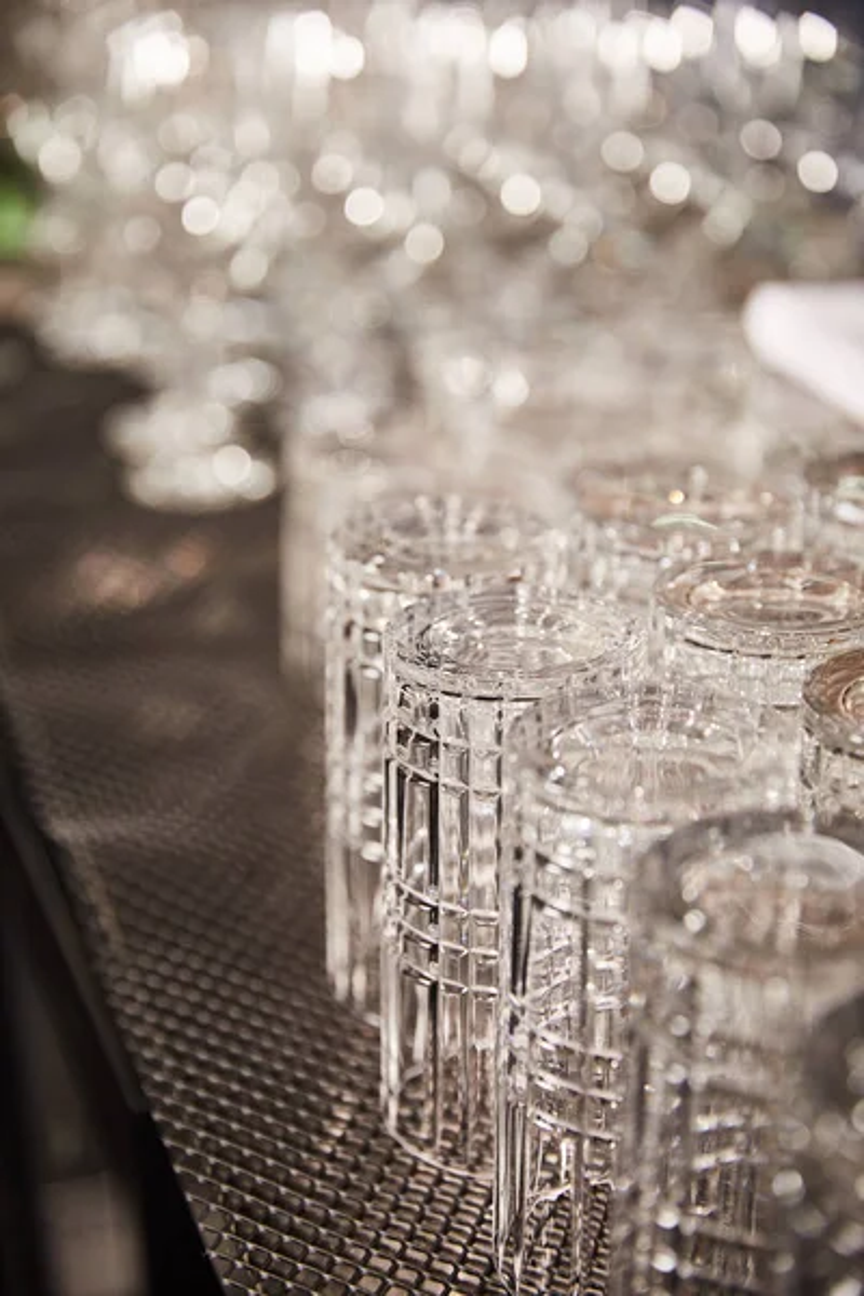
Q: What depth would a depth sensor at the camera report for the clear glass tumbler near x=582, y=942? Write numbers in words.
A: Sixty-four centimetres.
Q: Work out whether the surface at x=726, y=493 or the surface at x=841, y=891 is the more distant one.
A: The surface at x=726, y=493.
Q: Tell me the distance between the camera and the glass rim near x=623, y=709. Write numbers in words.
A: Sixty-seven centimetres.
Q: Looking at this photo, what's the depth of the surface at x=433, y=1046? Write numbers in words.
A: Seventy-four centimetres.
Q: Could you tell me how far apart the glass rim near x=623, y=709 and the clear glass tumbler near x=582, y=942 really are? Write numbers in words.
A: Seven centimetres.
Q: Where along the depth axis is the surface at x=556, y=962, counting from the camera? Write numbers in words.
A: Sixty-six centimetres.
